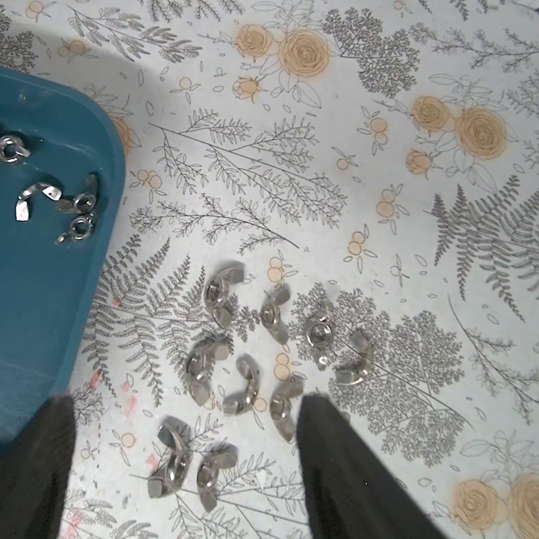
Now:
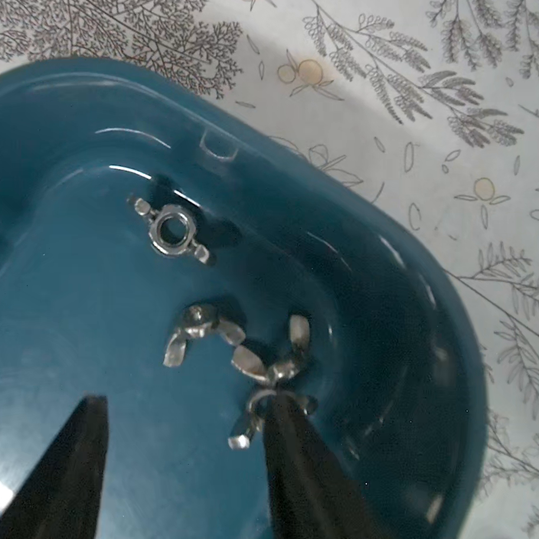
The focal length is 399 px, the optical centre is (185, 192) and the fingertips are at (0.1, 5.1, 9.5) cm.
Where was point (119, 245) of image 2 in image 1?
out of view
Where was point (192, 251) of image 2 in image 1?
[20, 155]
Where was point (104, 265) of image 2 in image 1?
out of view
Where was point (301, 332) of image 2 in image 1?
[90, 181]
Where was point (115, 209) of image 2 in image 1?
out of view
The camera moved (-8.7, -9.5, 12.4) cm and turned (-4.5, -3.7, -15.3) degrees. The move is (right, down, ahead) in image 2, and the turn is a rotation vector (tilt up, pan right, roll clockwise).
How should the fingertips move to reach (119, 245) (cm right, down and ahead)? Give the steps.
In image 1: out of view, so can't triangulate
Estimated depth ≈ 16.4 cm
Right of the camera ≈ -2.7 cm
Down from the camera ≈ 2.0 cm
Offset = (right, down, depth) - fingertips = (-2.7, 2.0, 16.4) - (0.1, 5.1, 9.5) = (-2.8, -3.1, 6.9) cm
Is that point where the fingertips would close? no
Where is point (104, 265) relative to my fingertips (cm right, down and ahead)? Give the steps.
In image 1: out of view, so can't triangulate
Estimated depth ≈ 16.3 cm
Right of the camera ≈ -3.3 cm
Down from the camera ≈ 2.8 cm
Offset = (right, down, depth) - fingertips = (-3.3, 2.8, 16.3) - (0.1, 5.1, 9.5) = (-3.4, -2.3, 6.8) cm
Is that point where the fingertips would close? no
